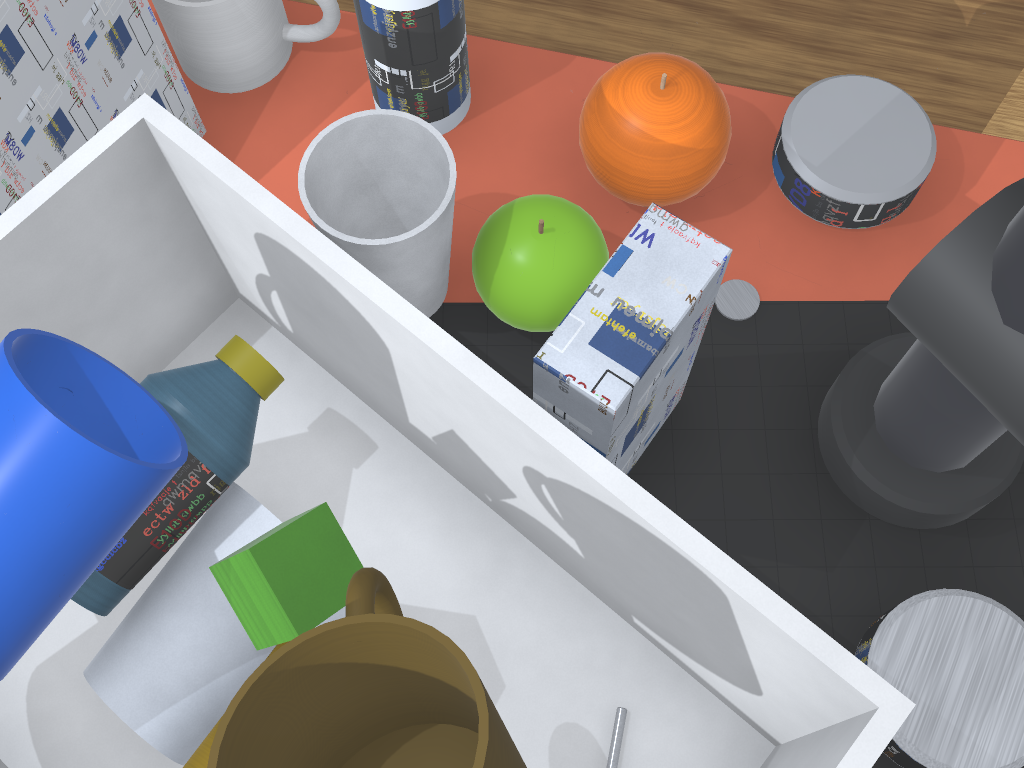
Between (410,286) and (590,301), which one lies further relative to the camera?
(410,286)

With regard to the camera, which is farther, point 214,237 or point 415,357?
point 214,237

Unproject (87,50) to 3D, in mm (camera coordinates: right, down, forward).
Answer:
(-200, -157, 529)

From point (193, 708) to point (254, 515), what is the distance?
0.08 meters

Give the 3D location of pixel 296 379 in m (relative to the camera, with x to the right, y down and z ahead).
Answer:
(-0.115, -0.002, 0.601)

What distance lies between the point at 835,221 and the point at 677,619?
26.7 centimetres

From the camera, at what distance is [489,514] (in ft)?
1.88

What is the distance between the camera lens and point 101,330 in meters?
0.54

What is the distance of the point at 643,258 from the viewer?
443 mm

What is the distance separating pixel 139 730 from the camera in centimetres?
46.5

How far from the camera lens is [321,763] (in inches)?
15.80

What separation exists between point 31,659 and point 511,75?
41.8cm

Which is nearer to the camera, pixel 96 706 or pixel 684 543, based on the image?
pixel 684 543

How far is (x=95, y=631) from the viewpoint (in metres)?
0.55

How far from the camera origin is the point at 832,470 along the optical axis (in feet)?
1.88

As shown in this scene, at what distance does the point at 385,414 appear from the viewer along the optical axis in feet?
1.90

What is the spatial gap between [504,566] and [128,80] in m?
0.31

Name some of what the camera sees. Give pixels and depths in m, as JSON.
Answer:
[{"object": "box", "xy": [632, 337], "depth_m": 0.430}, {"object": "can", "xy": [853, 151], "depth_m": 0.614}]
